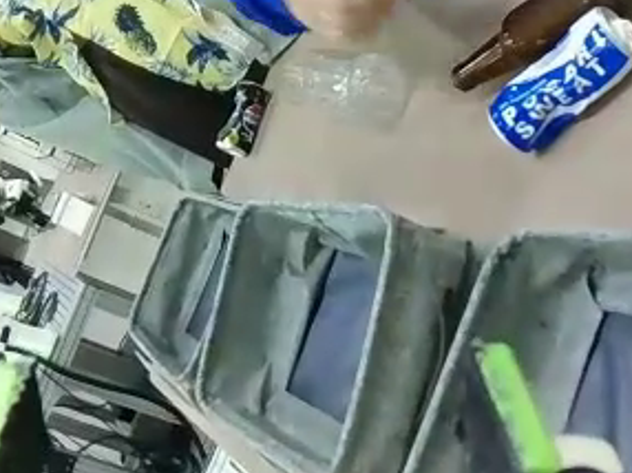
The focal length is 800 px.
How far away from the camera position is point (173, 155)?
1.469 metres

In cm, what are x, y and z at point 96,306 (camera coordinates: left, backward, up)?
(72.7, -258.6, -24.1)

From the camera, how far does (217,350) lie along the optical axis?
82.6 cm

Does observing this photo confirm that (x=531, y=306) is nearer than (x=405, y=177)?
Yes

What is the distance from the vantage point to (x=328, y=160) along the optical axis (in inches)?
38.49

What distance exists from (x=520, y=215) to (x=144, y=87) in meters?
0.885

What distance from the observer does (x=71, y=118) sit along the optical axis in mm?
1444

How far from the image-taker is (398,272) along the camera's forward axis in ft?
1.917

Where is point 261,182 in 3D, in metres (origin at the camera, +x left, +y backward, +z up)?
(0.077, -1.140, 0.077)

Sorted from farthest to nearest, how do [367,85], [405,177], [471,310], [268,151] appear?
[268,151]
[367,85]
[405,177]
[471,310]

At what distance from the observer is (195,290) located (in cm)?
116.0

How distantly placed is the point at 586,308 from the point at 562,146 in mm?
157

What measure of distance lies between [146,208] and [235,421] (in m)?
3.019

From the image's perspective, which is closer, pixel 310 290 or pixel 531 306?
pixel 531 306

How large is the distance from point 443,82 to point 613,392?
423 mm

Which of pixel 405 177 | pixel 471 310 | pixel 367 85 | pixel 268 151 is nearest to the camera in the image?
pixel 471 310

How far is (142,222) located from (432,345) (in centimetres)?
319.4

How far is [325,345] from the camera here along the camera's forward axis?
80.1 cm

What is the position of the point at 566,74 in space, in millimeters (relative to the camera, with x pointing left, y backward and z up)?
(-193, -580, 120)

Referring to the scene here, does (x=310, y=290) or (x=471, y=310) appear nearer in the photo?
(x=471, y=310)

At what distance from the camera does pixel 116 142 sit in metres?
1.480

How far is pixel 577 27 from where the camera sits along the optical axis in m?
0.568

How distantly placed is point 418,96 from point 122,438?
2243mm
